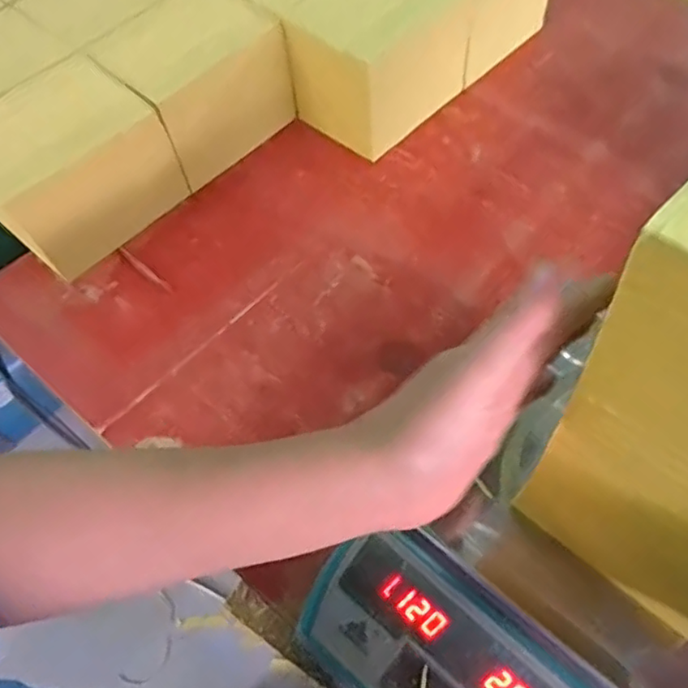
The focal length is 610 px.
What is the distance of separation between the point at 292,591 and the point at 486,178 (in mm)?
459

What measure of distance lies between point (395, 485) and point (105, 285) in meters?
0.45

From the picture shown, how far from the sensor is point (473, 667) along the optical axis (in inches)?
13.79

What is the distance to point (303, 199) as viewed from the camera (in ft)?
2.15

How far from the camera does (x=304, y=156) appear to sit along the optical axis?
699 millimetres

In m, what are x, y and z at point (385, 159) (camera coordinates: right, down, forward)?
(0.047, -0.202, 0.693)

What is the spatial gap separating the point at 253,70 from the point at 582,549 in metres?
0.55

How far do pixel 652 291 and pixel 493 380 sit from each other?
0.233 ft

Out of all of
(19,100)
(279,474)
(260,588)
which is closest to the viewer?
(279,474)

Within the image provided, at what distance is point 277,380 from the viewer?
0.55 meters

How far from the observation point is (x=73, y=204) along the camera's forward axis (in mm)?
574

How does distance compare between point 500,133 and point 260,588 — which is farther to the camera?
point 500,133

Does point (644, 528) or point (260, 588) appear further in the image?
point (260, 588)

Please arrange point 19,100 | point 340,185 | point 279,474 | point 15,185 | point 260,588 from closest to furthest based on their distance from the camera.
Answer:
point 279,474 < point 260,588 < point 15,185 < point 19,100 < point 340,185

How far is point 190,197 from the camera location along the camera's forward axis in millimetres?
667

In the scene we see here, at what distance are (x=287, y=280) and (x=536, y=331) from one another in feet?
1.24

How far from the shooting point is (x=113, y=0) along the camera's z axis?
0.74 meters

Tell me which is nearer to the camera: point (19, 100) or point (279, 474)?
point (279, 474)

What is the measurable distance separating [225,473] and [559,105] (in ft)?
2.07

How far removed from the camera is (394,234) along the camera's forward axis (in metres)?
0.63

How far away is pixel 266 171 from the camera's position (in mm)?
682

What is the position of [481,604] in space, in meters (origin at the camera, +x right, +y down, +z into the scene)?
(0.086, 0.163, 0.372)

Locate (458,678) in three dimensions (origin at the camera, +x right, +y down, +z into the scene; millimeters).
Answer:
(69, 200, 352)
